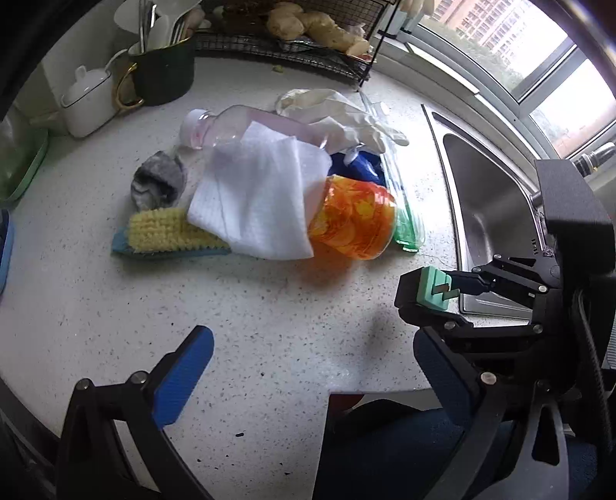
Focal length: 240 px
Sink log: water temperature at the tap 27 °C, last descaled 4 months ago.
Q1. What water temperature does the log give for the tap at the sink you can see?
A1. 27 °C

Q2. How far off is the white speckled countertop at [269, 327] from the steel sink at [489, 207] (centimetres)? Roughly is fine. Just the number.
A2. 67

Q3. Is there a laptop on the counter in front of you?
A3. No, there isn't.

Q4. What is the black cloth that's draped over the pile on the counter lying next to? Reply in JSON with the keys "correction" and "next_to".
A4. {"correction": "The cloth is white, not black.", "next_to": "a brush with yellow bristles and an orange package"}

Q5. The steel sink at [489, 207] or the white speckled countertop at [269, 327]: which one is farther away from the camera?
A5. steel sink

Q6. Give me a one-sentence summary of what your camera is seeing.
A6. My black gripper is over a speckled white kitchen counter by a sink and window, with a pile of items on it including a clear plastic bottle, a white cloth, a scrubbing brush and crumpled packaging.

